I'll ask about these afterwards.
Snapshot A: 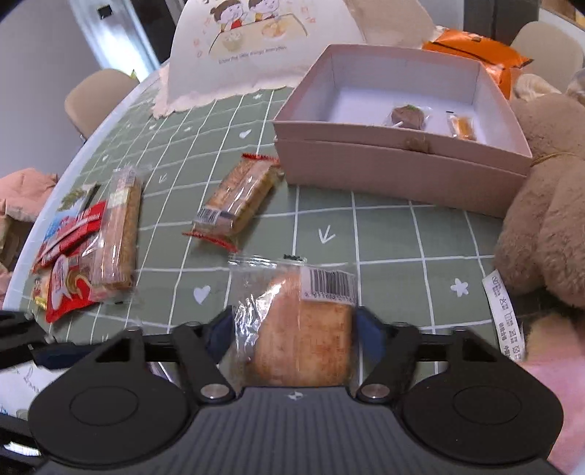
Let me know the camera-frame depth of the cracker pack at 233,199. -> 216mm.
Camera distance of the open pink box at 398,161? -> 178mm.
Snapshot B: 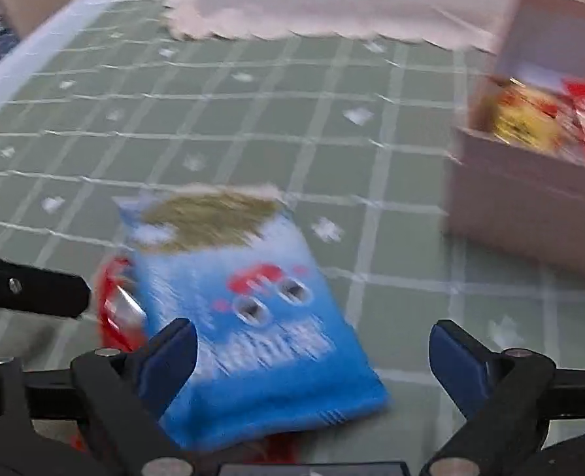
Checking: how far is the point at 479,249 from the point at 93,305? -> 208mm.
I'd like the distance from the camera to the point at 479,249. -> 238mm.
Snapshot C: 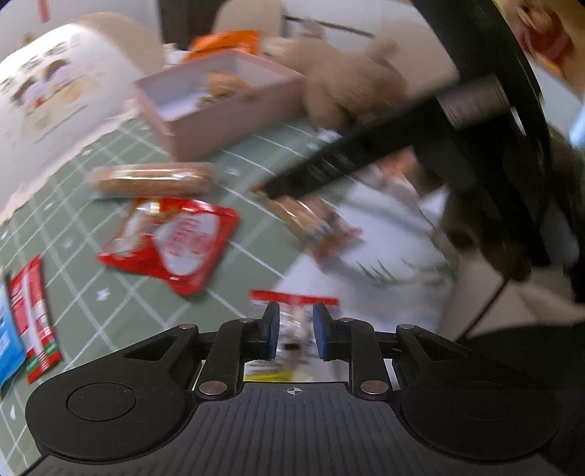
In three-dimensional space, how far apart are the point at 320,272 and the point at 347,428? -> 187mm.
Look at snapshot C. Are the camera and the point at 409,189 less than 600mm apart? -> Yes.
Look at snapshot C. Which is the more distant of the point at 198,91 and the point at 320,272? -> The point at 198,91.
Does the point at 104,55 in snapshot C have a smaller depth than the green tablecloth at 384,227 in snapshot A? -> No.
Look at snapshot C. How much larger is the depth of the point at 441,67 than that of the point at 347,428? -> 571mm.
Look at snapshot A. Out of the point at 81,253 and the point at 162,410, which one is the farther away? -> The point at 81,253.
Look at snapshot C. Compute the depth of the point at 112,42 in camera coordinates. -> 318mm.
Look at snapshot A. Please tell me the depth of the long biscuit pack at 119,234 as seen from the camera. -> 223mm.
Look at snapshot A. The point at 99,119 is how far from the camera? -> 779mm.
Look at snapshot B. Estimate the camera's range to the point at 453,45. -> 371mm.
